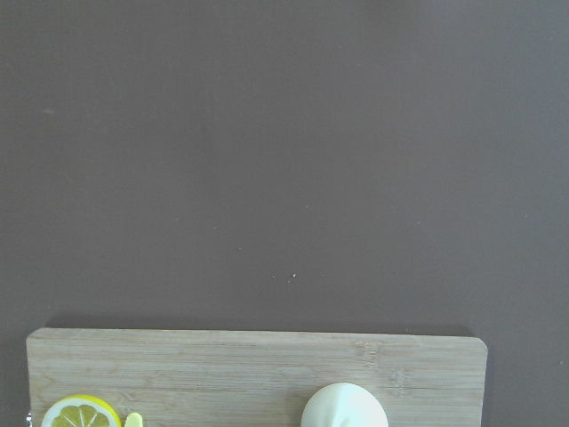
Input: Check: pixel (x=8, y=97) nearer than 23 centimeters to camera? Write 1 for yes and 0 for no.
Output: 0
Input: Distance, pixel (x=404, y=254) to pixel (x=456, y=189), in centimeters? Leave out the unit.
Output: 6.0
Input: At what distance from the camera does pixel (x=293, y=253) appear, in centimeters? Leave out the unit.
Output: 30.8
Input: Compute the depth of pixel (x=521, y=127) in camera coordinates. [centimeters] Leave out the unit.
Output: 29.4
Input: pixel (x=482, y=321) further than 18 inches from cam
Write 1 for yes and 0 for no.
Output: 0
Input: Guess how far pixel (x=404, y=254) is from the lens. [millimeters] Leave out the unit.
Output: 307
